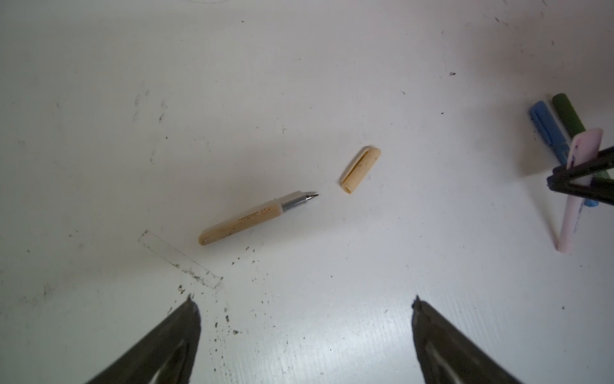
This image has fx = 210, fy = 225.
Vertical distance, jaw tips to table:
12.3 centimetres
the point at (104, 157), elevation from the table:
0.0 centimetres
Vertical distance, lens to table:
22.4 centimetres
